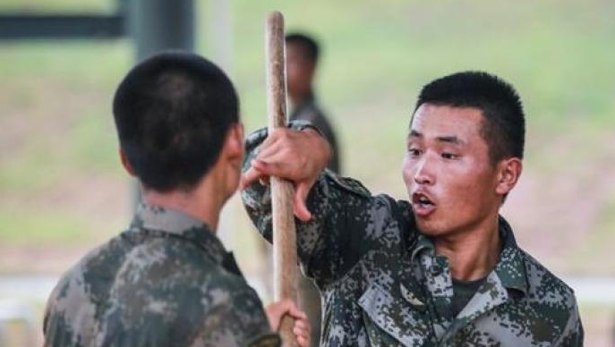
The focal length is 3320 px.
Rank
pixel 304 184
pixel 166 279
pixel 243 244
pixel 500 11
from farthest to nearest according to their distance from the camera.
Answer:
1. pixel 500 11
2. pixel 243 244
3. pixel 304 184
4. pixel 166 279

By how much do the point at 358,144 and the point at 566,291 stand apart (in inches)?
1176

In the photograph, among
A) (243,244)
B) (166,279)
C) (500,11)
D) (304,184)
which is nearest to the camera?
(166,279)

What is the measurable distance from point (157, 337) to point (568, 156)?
31430 mm

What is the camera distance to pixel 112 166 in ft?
122

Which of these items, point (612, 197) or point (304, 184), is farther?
point (612, 197)

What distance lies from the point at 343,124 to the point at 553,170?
9.03 ft

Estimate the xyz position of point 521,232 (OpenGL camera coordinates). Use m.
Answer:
(2.13, -0.59, -33.07)

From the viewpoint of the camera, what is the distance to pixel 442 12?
41.0m

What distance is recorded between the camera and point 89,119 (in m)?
38.4

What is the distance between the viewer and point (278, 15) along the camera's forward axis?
6115mm

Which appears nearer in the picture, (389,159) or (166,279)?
(166,279)

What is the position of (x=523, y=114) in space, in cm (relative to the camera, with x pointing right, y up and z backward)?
(43, 12, -664)

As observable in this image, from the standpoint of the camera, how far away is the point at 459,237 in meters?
6.54

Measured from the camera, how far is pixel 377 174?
3522cm

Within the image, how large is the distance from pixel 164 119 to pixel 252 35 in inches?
1386

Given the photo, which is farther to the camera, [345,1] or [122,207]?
[345,1]

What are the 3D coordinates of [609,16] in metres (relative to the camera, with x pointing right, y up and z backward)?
(3.67, 1.91, -40.43)

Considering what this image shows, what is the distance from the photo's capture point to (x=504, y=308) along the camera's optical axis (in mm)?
6359

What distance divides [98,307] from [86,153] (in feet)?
105

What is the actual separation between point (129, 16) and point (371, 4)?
2557 centimetres

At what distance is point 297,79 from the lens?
14768 mm

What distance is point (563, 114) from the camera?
3758cm
